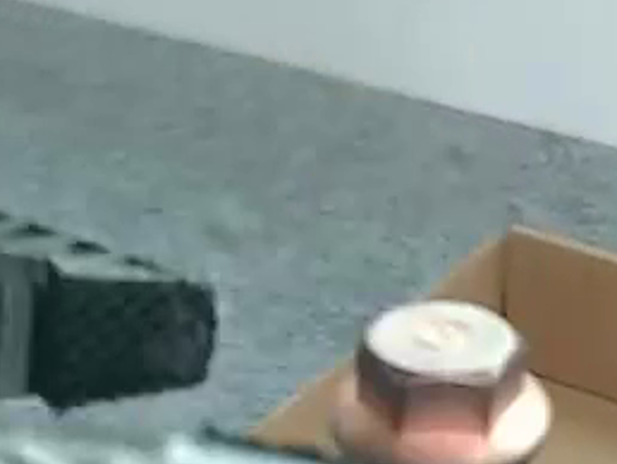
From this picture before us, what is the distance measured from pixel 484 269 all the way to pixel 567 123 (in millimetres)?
201

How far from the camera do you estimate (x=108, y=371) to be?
10.6 cm

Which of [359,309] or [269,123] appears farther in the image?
[269,123]

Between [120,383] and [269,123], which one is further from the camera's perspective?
[269,123]

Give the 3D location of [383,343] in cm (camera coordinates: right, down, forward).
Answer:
(0.7, 1.0, 9.7)

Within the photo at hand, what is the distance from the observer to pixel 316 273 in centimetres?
40.9

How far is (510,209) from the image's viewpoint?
0.442 metres

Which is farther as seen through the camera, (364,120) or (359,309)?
(364,120)

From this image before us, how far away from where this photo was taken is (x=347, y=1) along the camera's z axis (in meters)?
0.548

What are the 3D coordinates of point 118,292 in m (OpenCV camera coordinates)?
(-0.017, 0.006, 0.103)

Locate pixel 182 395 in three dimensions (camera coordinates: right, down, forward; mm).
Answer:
(-39, 52, 348)

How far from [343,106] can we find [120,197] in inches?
4.98

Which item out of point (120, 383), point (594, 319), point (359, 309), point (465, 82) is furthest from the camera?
point (465, 82)

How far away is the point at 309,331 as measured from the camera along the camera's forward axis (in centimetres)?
37.5

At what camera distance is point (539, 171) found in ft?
1.538

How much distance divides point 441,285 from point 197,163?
21.6cm

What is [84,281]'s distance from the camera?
10.2 centimetres

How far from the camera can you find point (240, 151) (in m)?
0.504

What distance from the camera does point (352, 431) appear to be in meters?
0.098

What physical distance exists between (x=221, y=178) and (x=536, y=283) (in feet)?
0.634

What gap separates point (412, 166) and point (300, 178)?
0.163ft

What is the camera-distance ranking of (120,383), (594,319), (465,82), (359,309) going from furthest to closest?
(465,82) > (359,309) > (594,319) > (120,383)

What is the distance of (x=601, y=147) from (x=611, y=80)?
3.1 cm
